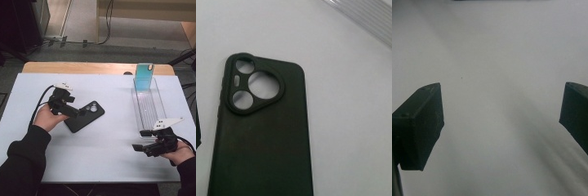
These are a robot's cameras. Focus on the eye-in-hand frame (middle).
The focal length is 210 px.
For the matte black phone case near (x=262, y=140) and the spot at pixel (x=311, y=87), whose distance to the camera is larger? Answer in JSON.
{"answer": "spot at pixel (x=311, y=87)"}
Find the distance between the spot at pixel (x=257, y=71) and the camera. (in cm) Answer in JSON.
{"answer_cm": 19.5}
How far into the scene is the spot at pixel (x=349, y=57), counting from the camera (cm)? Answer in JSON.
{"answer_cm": 26.0}
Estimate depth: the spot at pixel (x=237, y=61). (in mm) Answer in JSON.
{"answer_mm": 199}
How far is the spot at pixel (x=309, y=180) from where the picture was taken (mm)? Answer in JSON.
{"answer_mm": 167}
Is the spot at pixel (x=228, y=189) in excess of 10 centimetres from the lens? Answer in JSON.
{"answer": true}
